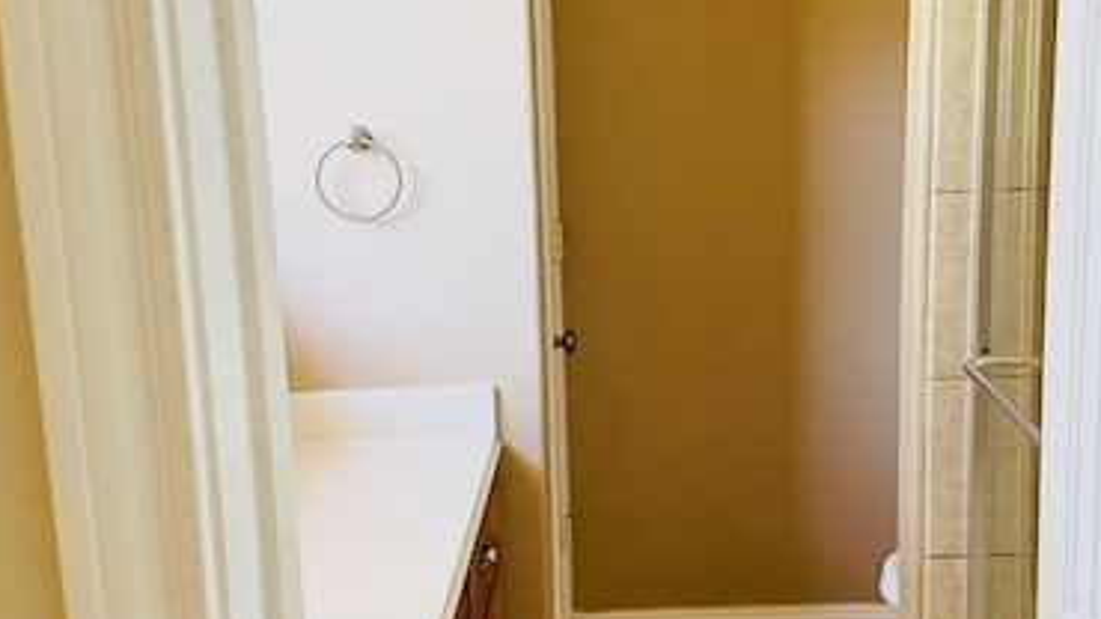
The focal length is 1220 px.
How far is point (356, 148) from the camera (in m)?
2.41
